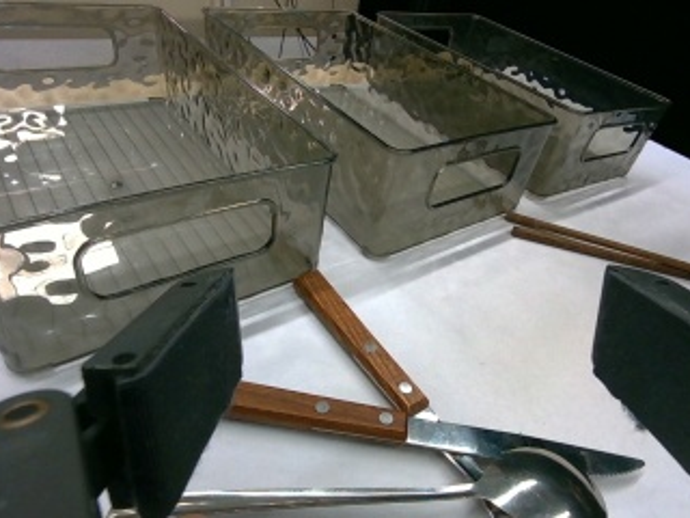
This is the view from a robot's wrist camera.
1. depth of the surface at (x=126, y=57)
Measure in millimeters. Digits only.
390
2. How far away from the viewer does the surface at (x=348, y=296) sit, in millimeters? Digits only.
267
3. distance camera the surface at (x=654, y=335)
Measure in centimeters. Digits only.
7.4
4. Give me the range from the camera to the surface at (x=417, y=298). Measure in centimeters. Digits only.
27.3
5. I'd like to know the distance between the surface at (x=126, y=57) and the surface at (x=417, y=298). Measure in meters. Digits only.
0.309
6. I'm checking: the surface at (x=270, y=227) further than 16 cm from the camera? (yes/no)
yes
